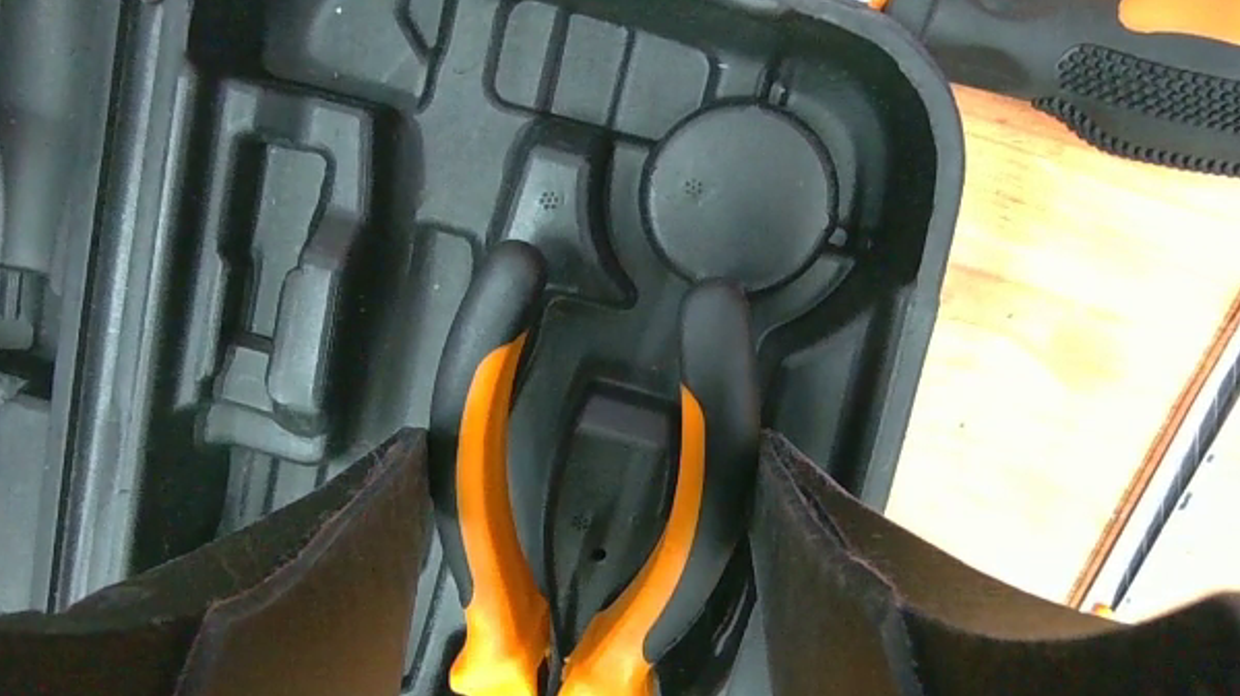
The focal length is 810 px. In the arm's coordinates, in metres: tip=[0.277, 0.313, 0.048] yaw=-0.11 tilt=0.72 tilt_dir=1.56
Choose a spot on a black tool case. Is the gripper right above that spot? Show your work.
Black tool case: pixel (249, 176)
Going straight down, the gripper lands at: (594, 446)
Offset right in the image ≈ -0.067 m
Offset up in the image ≈ 0.051 m
Image right, in the arm's axes = (cos(yaw), sin(yaw)) = (cos(-0.11), sin(-0.11)) = (0.994, -0.110)
Image up, in the arm's axes = (-sin(yaw), cos(yaw)) = (0.110, 0.994)
Move = offset right × image right + offset up × image up = -0.067 × (0.994, -0.110) + 0.051 × (0.110, 0.994) = (-0.061, 0.058) m
Goal = tip + move = (0.277, 0.313) + (-0.061, 0.058) = (0.216, 0.371) m
Distance to move = √((-0.061)² + 0.058²) = 0.084 m
Lined up (within 0.02 m)? 0.084 ≥ 0.02, so no
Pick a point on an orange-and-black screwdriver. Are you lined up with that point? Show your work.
Orange-and-black screwdriver: pixel (1166, 69)
Going straight down, the gripper lands at: (594, 446)
Offset right in the image ≈ 0.096 m
Offset up in the image ≈ 0.068 m
Image right, in the arm's axes = (cos(yaw), sin(yaw)) = (cos(-0.11), sin(-0.11)) = (0.994, -0.110)
Image up, in the arm's axes = (-sin(yaw), cos(yaw)) = (0.110, 0.994)
Move = offset right × image right + offset up × image up = 0.096 × (0.994, -0.110) + 0.068 × (0.110, 0.994) = (0.103, 0.057) m
Goal = tip + move = (0.277, 0.313) + (0.103, 0.057) = (0.380, 0.370) m
Distance to move = √(0.103² + 0.057²) = 0.118 m
Lined up (within 0.02 m)? 0.118 ≥ 0.02, so no
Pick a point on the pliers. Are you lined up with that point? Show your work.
Pliers: pixel (606, 688)
Going straight down, the gripper lands at: (594, 446)
Offset right in the image ≈ 0.004 m
Offset up in the image ≈ -0.042 m
Image right, in the arm's axes = (cos(yaw), sin(yaw)) = (cos(-0.11), sin(-0.11)) = (0.994, -0.110)
Image up, in the arm's axes = (-sin(yaw), cos(yaw)) = (0.110, 0.994)
Move = offset right × image right + offset up × image up = 0.004 × (0.994, -0.110) + (-0.042) × (0.110, 0.994) = (-0.001, -0.042) m
Goal = tip + move = (0.277, 0.313) + (-0.001, -0.042) = (0.276, 0.271) m
Distance to move = √((-0.001)² + (-0.042)²) = 0.042 m
Lined up (within 0.02 m)? 0.042 ≥ 0.02, so no
